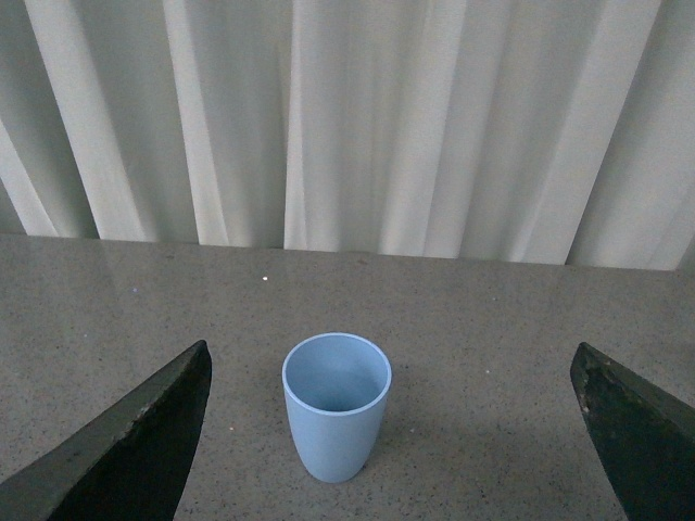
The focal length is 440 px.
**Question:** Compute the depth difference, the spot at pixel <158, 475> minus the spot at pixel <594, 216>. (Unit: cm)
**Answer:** approx. -55.5 centimeters

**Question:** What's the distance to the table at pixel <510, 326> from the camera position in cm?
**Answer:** approx. 53.0 centimeters

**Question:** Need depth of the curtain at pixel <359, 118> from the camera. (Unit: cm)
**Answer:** approx. 57.2 centimeters

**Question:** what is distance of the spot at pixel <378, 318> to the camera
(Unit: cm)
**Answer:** approx. 53.5 centimeters

